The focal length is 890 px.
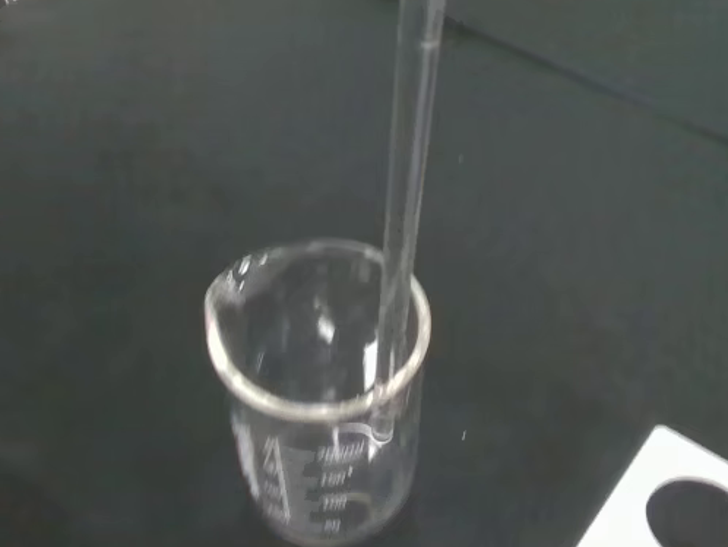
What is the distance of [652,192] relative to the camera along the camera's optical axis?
0.451 metres

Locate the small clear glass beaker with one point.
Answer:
[322, 394]

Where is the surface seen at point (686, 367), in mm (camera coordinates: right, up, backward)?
(137, -40, -380)

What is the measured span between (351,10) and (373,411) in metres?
0.358

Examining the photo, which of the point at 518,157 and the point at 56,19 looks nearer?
the point at 518,157

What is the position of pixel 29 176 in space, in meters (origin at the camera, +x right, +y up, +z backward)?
(-0.170, 0.050, -0.461)

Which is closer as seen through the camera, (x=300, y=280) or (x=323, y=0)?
(x=300, y=280)

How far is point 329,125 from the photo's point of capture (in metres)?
0.487

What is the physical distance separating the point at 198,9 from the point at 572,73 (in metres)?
0.232

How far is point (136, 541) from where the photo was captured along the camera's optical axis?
330 millimetres

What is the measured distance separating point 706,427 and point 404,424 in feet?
0.477

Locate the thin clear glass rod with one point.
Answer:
(404,209)

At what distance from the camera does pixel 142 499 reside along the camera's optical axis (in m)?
0.342

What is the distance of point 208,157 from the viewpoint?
1.541 ft

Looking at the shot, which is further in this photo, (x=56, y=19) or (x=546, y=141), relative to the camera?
(x=56, y=19)

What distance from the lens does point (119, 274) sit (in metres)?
0.417

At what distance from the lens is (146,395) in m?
0.372

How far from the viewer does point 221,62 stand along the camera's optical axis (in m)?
0.524

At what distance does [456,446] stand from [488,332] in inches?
2.37
